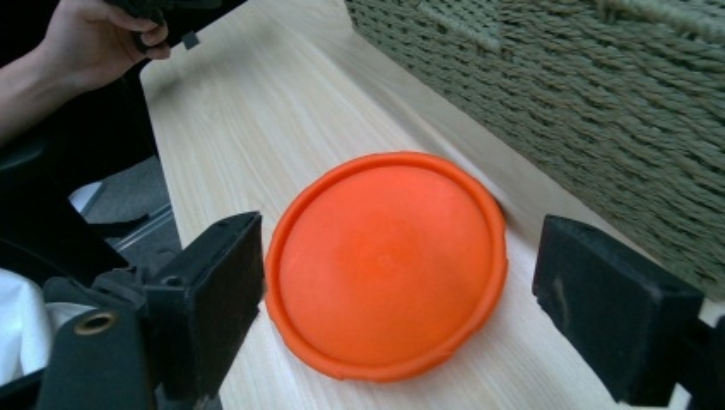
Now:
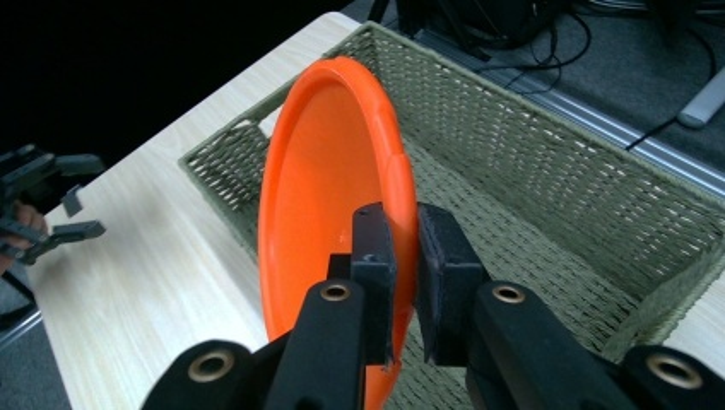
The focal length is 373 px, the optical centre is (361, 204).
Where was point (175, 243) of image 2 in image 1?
[288, 57]
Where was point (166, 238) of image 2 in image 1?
[279, 54]
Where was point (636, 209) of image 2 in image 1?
out of view
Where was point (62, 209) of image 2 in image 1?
[182, 44]
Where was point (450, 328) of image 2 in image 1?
on the gripper
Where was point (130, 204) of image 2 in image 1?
[245, 33]
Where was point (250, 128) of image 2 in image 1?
out of view
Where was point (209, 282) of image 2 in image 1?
[322, 83]
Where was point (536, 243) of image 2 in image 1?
out of view
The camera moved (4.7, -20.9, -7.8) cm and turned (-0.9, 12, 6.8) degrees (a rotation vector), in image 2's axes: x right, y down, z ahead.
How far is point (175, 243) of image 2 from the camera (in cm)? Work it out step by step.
Match in image 1: (288, 57)
Lens distortion: small
Without the rotation = (288, 57) rotated by (0.9, -12, -6.8) degrees = (182, 55)
Parallax in y = 55 - 243 = -188 px
Pixels from centre = 55 - 204 = -149 px
Depth = (focal length × move down - pixels from centre × move ahead) / parallax = (373 × (-20.9) - (-149) × (-7.8)) / (-188) = (-7795.7 - 1162.2) / (-188) = -8957.9 / (-188) = 47.6 cm
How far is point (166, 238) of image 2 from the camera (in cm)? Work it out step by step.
Match in image 1: (279, 54)
Lens distortion: small
Without the rotation = (279, 54) rotated by (0.9, -12, -6.8) degrees = (171, 52)
Parallax in y = 52 - 238 = -186 px
Pixels from centre = 52 - 204 = -152 px
Depth = (focal length × move down - pixels from centre × move ahead) / parallax = (373 × (-20.9) - (-152) × (-7.8)) / (-186) = (-7795.7 - 1185.6) / (-186) = -8981.3 / (-186) = 48.3 cm
